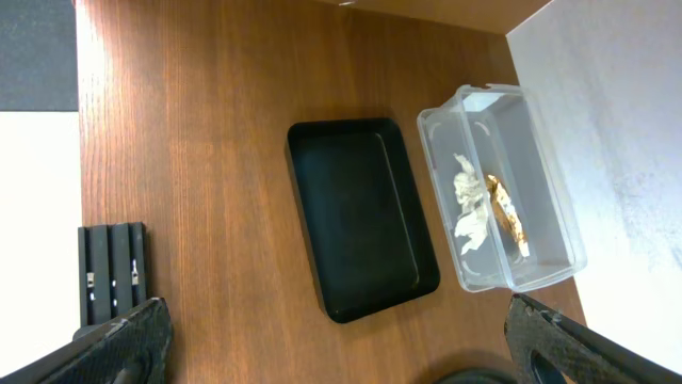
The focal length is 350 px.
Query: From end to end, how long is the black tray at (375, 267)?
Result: 28.1 cm
